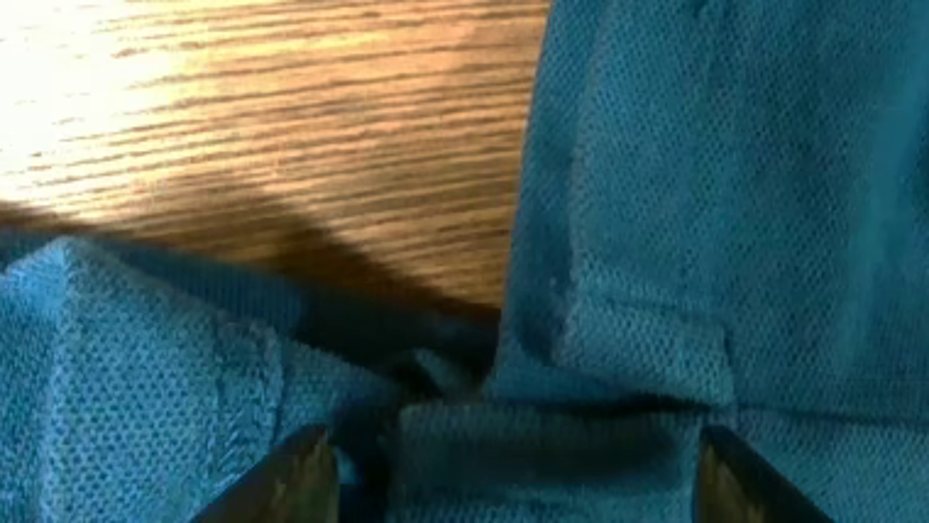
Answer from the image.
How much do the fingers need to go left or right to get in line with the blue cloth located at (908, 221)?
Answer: right 6.2 centimetres
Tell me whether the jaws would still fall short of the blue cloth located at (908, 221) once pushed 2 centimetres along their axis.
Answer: yes
